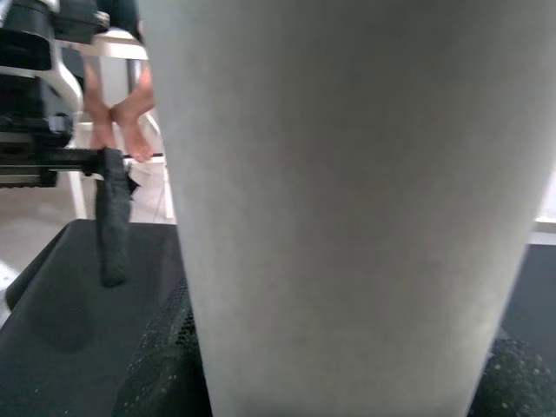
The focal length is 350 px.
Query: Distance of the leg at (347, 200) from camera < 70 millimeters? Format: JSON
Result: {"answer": true}
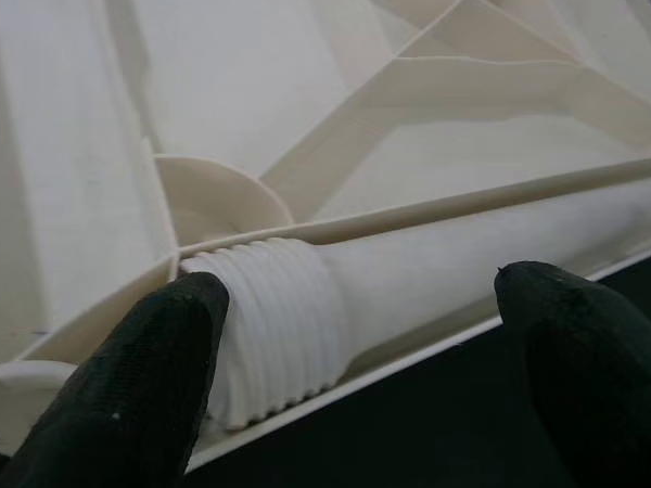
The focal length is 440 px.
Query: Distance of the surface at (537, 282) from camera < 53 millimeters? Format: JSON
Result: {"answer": false}
